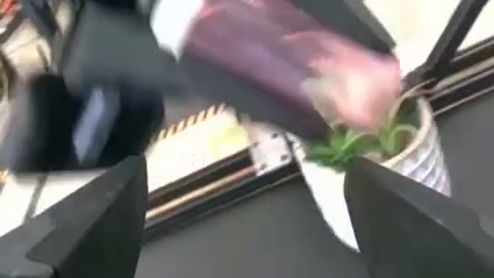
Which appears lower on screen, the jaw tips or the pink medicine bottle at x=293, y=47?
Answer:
The jaw tips are lower in the picture.
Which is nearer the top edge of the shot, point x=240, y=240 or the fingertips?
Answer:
The fingertips are closer to the top edge than point x=240, y=240.
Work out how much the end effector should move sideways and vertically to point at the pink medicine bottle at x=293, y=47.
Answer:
In the plane at right angles to the fingers, the tool must move to align with the pink medicine bottle at x=293, y=47 by 1.0cm to the right and 3.1cm up.
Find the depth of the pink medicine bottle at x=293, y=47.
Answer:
The range from the camera to the pink medicine bottle at x=293, y=47 is 10.5cm.
